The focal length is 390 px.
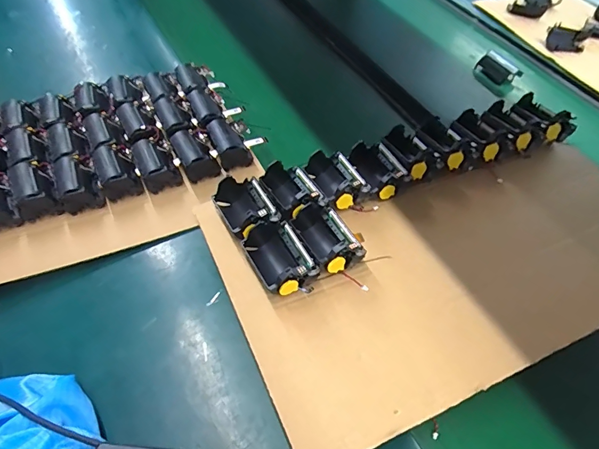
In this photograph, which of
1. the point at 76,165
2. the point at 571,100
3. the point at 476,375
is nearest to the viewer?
the point at 476,375

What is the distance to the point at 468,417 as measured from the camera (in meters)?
0.397

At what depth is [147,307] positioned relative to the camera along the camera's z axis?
1.439ft

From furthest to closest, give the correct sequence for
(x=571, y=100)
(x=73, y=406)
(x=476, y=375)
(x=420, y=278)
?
(x=571, y=100) → (x=420, y=278) → (x=476, y=375) → (x=73, y=406)

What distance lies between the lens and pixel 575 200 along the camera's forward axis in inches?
20.13

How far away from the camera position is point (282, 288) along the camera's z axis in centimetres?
37.1

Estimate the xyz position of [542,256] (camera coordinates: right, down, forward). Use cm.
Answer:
(26.8, 3.6, 45.8)

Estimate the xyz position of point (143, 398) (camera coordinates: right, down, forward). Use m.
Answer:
(-0.158, 0.177, 0.382)

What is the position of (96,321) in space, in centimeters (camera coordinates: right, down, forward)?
(-23.5, 11.3, 43.6)

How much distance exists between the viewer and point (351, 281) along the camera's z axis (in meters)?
0.406

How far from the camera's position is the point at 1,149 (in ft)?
1.571

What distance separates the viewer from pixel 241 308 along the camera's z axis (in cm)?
37.0

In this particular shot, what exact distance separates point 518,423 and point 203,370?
31.8 cm

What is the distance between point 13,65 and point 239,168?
0.457 metres

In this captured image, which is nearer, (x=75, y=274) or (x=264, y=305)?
(x=264, y=305)

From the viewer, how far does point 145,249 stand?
1.535 ft

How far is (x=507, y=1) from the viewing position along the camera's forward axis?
90.9 centimetres

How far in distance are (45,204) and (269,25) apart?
551 millimetres

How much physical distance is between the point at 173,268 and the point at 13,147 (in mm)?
259

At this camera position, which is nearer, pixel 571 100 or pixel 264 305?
pixel 264 305

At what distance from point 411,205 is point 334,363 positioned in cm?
21.9

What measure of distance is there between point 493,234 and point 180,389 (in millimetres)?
385

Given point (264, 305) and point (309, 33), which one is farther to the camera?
point (309, 33)
